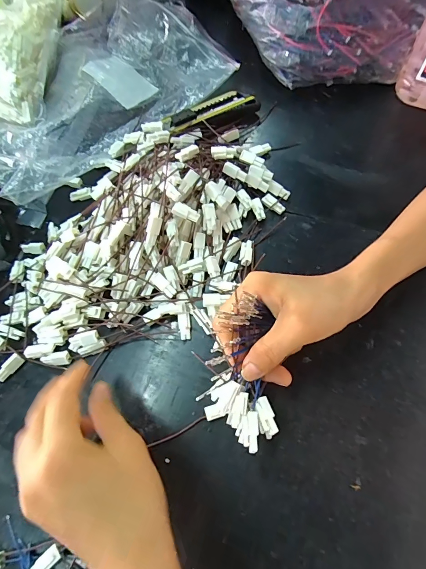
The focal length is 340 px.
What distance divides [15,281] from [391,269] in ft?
1.145

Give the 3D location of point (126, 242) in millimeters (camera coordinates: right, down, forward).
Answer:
(-81, -40, 317)

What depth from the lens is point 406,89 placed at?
1.234 feet

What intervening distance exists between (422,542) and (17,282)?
39.9cm

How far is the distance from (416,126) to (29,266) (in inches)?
18.28

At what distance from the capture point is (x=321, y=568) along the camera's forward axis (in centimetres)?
23.5

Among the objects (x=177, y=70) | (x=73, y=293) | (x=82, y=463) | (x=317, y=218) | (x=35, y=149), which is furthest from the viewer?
(x=177, y=70)

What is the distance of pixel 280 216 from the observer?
346 mm

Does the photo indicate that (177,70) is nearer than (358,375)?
No

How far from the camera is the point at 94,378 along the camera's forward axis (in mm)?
306

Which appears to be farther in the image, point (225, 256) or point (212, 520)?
point (225, 256)

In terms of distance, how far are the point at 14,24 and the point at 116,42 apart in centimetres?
12.2

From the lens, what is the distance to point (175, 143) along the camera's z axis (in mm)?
364

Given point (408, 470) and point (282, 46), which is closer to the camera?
point (408, 470)

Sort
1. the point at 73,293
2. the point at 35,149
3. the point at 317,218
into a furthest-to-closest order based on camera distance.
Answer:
the point at 35,149 > the point at 317,218 > the point at 73,293

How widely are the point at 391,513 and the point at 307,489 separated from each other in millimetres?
58

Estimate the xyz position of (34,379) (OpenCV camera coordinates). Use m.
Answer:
(-0.162, 0.086, 0.311)

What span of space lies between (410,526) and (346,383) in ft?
0.325

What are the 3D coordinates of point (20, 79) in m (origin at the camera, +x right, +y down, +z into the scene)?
(-0.233, -0.248, 0.403)

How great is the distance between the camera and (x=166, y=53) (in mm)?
441

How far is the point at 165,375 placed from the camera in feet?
0.978

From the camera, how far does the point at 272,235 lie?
338 mm

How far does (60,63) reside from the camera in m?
0.446
